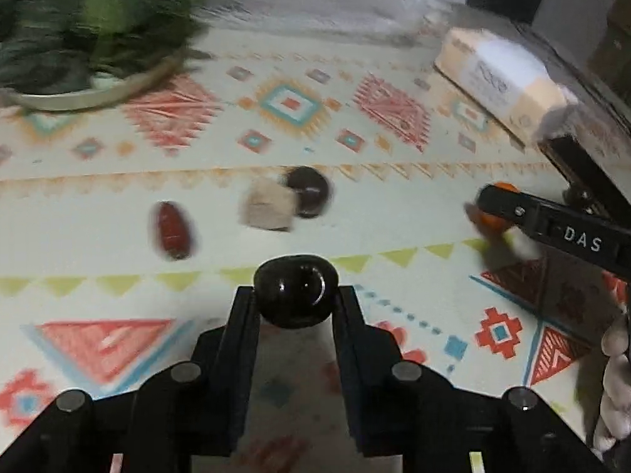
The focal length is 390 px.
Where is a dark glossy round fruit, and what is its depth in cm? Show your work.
Location: (296, 289)
Edge pixels: (254, 296), (338, 287)
Apparent size = sqrt((338 - 254)**2 + (296 - 287)**2) = 84 px
Real size ~ 2.5 cm
Distance = focal length * real size / apparent size = 390 * 2.5 / 84 = 11.6 cm
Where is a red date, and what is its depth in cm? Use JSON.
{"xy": [173, 229], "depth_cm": 18.0}
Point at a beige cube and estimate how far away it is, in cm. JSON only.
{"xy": [269, 206], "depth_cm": 18.8}
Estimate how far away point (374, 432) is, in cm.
6.4
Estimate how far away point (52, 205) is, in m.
0.190
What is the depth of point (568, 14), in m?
1.608
